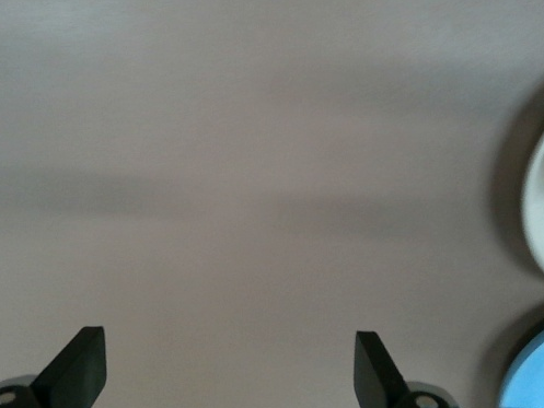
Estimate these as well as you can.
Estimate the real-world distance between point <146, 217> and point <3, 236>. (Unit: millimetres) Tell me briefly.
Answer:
Looks like 115 mm.
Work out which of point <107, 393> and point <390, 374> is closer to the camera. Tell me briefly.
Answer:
Point <390, 374>, I think.
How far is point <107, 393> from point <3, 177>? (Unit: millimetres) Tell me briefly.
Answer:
They're about 208 mm apart.
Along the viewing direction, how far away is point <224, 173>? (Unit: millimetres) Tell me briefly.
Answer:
About 313 mm.
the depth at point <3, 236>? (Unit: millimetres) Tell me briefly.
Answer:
323 mm from the camera.
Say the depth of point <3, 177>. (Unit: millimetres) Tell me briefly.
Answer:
Somewhere near 307 mm.
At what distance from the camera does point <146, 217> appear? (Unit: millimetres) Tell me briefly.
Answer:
It's roughly 322 mm from the lens.
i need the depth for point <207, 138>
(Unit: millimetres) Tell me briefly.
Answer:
Roughly 304 mm from the viewpoint.
